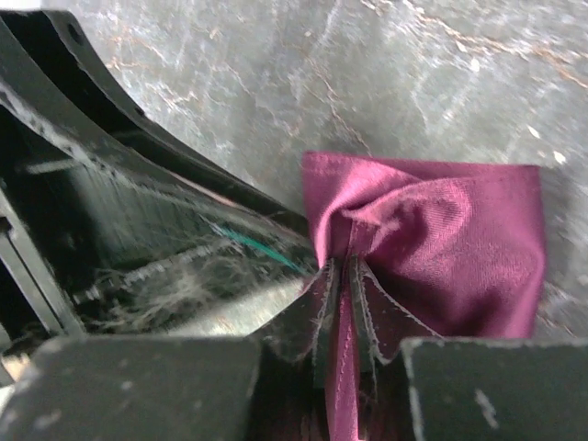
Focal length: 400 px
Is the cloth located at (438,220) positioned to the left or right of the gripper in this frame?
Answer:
right
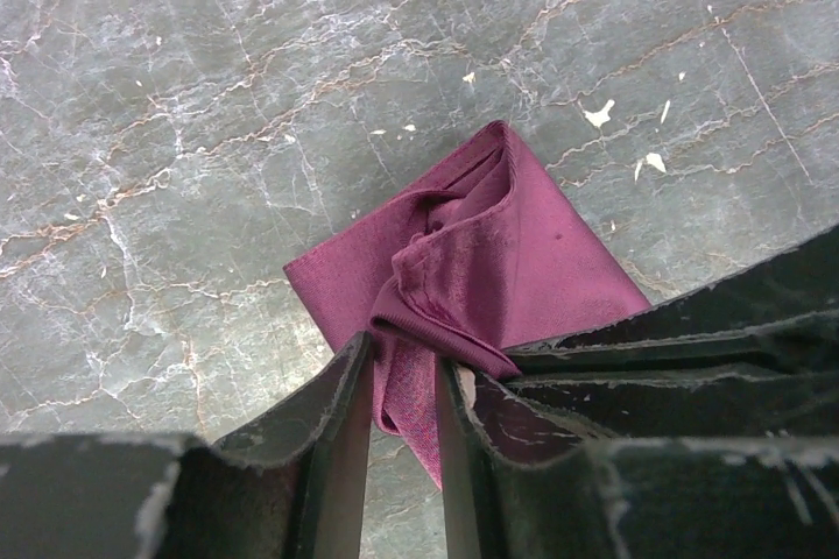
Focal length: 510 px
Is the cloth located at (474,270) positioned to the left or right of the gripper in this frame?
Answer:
right
